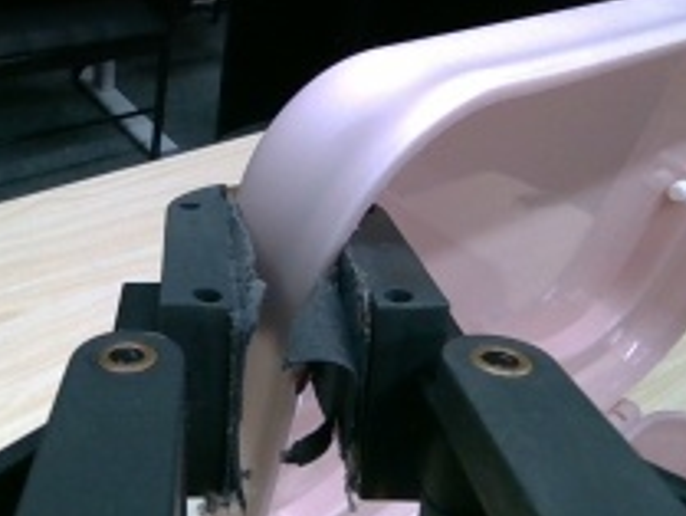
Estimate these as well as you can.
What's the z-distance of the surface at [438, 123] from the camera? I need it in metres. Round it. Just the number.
0.09
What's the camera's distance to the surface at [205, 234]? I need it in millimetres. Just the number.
93
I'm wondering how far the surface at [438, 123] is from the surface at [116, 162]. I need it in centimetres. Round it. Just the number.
173
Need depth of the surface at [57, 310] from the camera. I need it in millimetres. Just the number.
430
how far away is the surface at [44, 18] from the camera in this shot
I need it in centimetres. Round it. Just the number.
127
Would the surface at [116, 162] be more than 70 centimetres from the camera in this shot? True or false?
true
